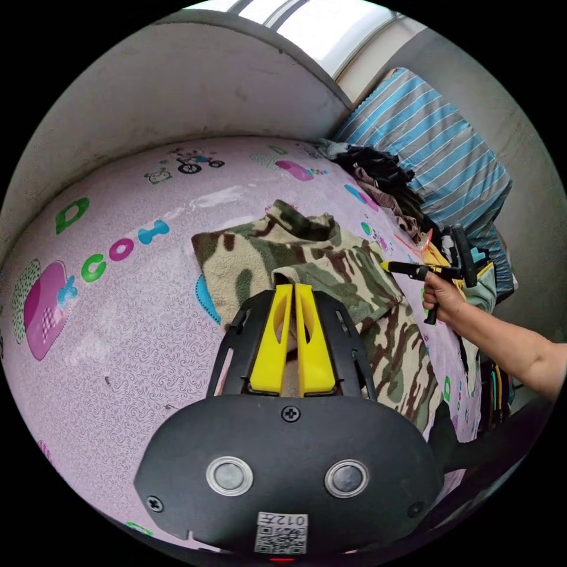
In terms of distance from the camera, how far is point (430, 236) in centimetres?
86.4

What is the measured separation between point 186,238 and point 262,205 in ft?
0.71

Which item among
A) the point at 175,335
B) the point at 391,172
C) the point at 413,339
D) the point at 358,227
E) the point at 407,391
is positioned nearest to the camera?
the point at 175,335

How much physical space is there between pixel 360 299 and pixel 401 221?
0.86 metres

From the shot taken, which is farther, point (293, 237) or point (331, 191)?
point (331, 191)

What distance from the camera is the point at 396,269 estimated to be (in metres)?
0.40

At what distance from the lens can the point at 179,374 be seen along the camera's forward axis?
6.94 inches

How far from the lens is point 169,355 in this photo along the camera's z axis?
181 mm

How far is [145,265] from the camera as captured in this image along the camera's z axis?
0.22 metres

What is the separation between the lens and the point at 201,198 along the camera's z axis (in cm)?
32.8

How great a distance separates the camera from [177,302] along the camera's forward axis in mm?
218

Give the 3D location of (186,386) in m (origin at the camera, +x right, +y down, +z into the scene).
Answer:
(-0.132, 0.128, 0.173)

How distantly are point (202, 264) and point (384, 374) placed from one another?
0.42 metres

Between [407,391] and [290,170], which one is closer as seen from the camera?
[407,391]

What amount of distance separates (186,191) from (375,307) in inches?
20.79

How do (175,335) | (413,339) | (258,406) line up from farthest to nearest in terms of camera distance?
(413,339) > (175,335) > (258,406)

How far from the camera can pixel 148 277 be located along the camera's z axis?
21.1cm

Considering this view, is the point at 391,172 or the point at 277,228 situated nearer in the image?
the point at 277,228

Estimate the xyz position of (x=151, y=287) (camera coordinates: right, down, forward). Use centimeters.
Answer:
(-21.0, -0.2, 20.8)

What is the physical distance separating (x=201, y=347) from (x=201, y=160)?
0.56 m

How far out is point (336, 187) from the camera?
0.71m

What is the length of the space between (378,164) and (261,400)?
1.24 metres

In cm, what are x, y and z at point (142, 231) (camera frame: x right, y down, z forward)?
(-27.5, -11.0, 23.5)
